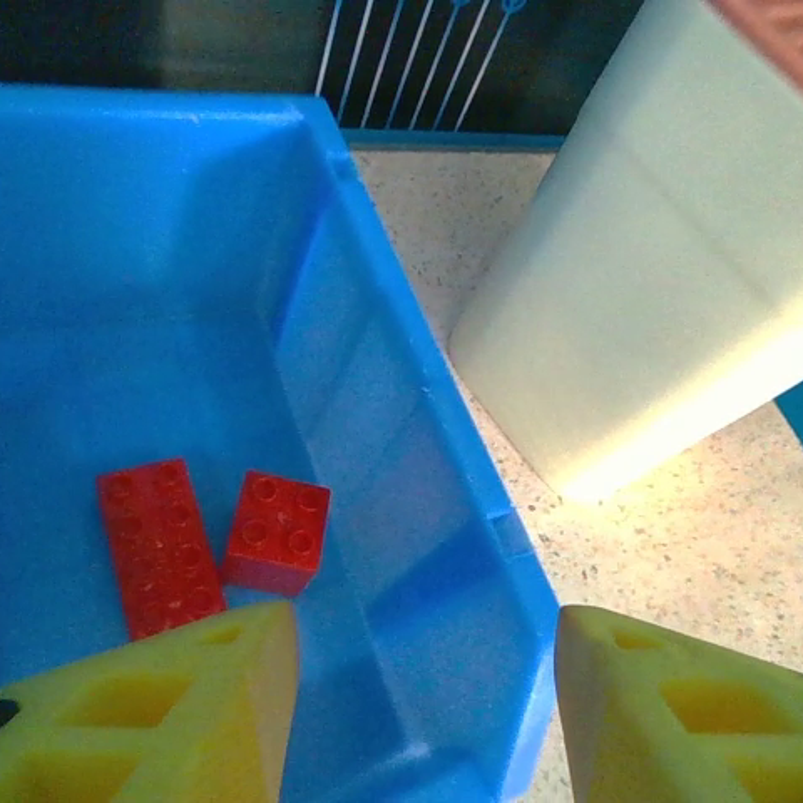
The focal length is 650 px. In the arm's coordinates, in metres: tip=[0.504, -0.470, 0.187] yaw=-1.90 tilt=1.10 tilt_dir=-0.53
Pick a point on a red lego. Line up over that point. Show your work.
Red lego: pixel (161, 556)
Where the gripper would land: (248, 747)
Error right in the picture ≈ -0.042 m
Error up in the picture ≈ 0.055 m
Picture right, in the arm's axes = (cos(yaw), sin(yaw)) = (cos(-1.90), sin(-1.90)) = (-0.323, -0.946)
Picture up, in the arm's axes = (-sin(yaw), cos(yaw)) = (0.946, -0.323)
Move = error right × picture right + error up × picture up = -0.042 × (-0.323, -0.946) + 0.055 × (0.946, -0.323) = (0.066, 0.022) m
Goal = tip + move = (0.504, -0.470) + (0.066, 0.022) = (0.570, -0.448) m
Distance to move = √(0.066² + 0.022²) = 0.070 m
Lined up already (within 0.02 m)? 0.070 ≥ 0.02, so no
